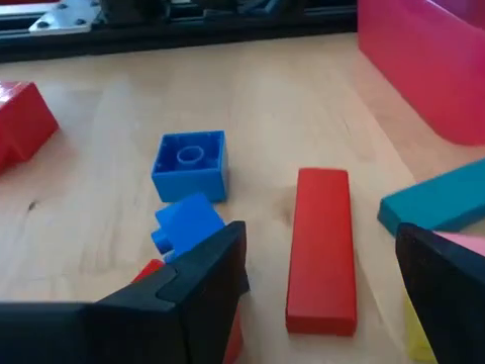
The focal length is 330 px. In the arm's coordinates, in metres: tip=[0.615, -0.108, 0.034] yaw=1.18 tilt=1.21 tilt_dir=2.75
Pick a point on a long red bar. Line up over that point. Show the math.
Long red bar: pixel (320, 248)
Where the gripper would land: (318, 273)
Error right in the image ≈ 0.001 m
Error up in the image ≈ 0.011 m
Image right, in the arm's axes = (cos(yaw), sin(yaw)) = (cos(1.18), sin(1.18)) = (0.381, 0.925)
Image up, in the arm's axes = (-sin(yaw), cos(yaw)) = (-0.925, 0.381)
Move = error right · image right + error up · image up = 0.001 · (0.381, 0.925) + 0.011 · (-0.925, 0.381) = (-0.010, 0.005) m
Target = tip + move = (0.615, -0.108) + (-0.010, 0.005) = (0.605, -0.103) m
Length of the move = √((-0.010)² + 0.005²) = 0.011 m
Already lined up (within 0.02 m)? 0.011 < 0.02, so yes
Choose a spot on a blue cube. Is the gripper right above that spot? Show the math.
Blue cube: pixel (189, 167)
Where the gripper would land: (318, 273)
Error right in the image ≈ -0.059 m
Error up in the image ≈ 0.054 m
Image right, in the arm's axes = (cos(yaw), sin(yaw)) = (cos(1.18), sin(1.18)) = (0.381, 0.925)
Image up, in the arm's axes = (-sin(yaw), cos(yaw)) = (-0.925, 0.381)
Move = error right · image right + error up · image up = -0.059 · (0.381, 0.925) + 0.054 · (-0.925, 0.381) = (-0.072, -0.034) m
Target = tip + move = (0.615, -0.108) + (-0.072, -0.034) = (0.543, -0.142) m
Length of the move = √((-0.072)² + (-0.034)²) = 0.080 m
Lined up (within 0.02 m)? 0.080 ≥ 0.02, so no
